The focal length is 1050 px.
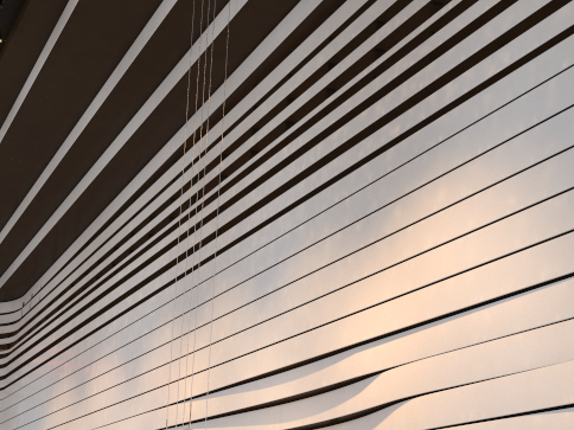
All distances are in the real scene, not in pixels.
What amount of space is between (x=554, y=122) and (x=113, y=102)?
5433 millimetres

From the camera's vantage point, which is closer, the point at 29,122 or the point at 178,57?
the point at 178,57

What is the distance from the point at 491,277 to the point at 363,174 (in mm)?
1442

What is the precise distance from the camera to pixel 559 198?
452cm

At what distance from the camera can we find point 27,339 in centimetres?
1409

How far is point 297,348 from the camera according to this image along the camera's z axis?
6435 millimetres

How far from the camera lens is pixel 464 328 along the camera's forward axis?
196 inches

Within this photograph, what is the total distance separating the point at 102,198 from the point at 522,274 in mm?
7230

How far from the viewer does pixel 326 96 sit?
692 cm

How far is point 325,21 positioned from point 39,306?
8.15 m

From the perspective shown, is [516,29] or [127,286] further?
[127,286]

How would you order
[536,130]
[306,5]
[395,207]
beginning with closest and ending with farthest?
[536,130] < [395,207] < [306,5]

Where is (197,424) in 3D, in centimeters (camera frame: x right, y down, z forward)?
(-68, 160, 785)

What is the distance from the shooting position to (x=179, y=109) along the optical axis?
903 cm

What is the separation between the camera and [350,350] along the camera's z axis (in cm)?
591

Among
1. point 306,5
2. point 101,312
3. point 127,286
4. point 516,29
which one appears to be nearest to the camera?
point 516,29

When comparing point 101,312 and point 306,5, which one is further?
point 101,312

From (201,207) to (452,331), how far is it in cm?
396

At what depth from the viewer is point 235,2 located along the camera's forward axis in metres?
7.54

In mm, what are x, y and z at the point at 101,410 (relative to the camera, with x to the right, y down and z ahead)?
(-1814, 1916, 10034)

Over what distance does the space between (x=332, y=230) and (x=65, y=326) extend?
6395 mm

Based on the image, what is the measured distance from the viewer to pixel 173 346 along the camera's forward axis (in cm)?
845

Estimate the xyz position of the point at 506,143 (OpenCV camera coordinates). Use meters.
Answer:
(0.98, -0.31, 4.92)
